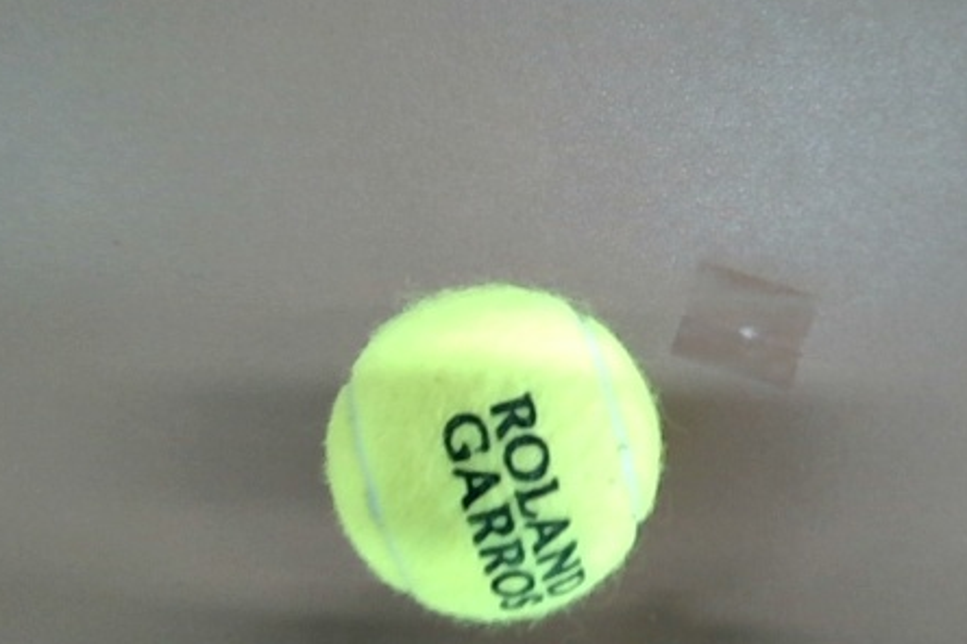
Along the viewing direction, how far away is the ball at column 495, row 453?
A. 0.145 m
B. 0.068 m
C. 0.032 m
A. 0.145 m

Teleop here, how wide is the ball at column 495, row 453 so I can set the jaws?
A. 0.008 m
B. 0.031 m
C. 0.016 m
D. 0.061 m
D. 0.061 m

